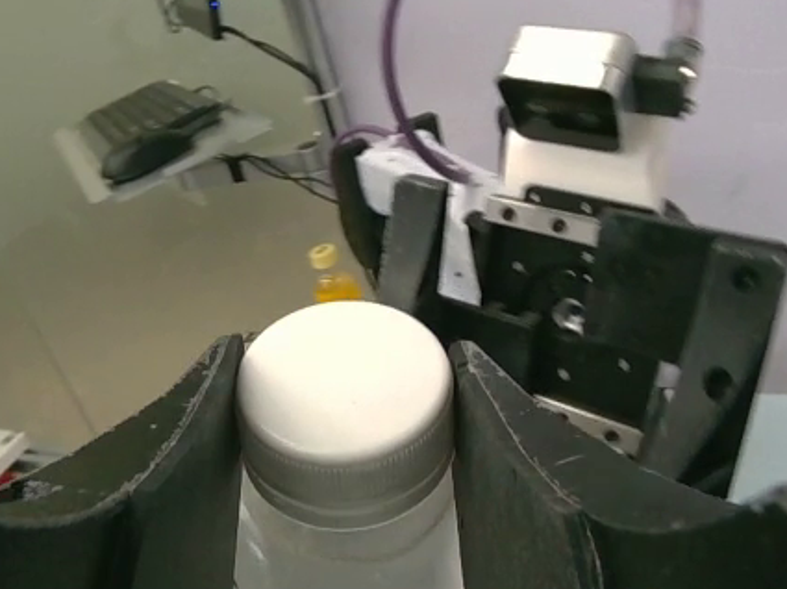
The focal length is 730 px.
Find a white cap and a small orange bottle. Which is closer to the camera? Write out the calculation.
White cap: pixel (347, 380), depth ≈ 13.1 cm
Small orange bottle: pixel (339, 284), depth ≈ 83.3 cm
Comparison: 13.1 < 83.3
Answer: white cap
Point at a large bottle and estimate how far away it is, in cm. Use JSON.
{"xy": [347, 565], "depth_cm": 13.8}
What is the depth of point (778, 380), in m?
0.809
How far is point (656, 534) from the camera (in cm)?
4.8
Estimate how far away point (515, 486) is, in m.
0.089
